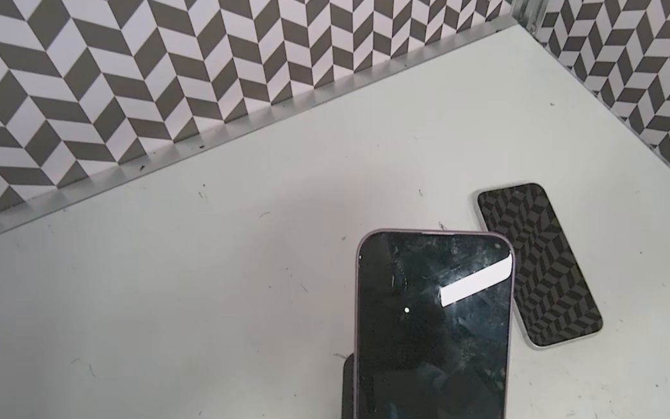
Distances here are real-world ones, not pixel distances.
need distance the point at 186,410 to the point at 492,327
226 mm
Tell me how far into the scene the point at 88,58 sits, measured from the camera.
368 mm
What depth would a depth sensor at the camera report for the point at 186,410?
305 mm
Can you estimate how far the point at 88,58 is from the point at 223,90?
107 mm
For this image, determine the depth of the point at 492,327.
192 mm
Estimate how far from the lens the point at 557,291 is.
344 mm
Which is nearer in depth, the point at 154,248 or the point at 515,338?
the point at 515,338
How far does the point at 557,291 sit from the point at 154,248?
342 mm
